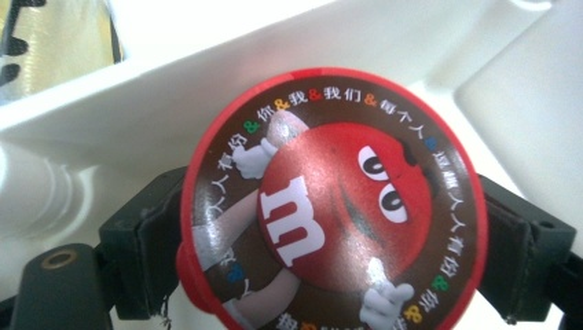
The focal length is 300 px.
cartoon lid pixel	(330,200)
depth to the surface at (279,139) (cm)	6.3
the surface at (470,36) to the surface at (297,68) straight line (cm)	8.7
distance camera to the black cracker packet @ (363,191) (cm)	black cracker packet not found
